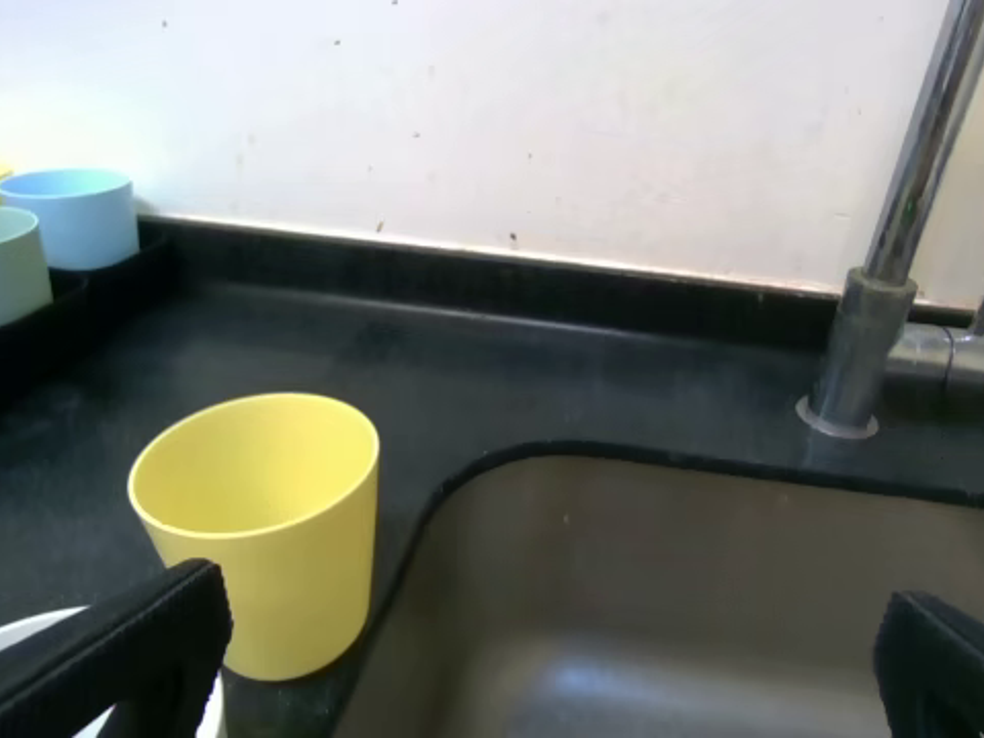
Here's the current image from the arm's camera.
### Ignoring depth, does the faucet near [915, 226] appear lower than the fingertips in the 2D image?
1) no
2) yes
1) no

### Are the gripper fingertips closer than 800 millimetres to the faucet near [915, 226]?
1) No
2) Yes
2) Yes

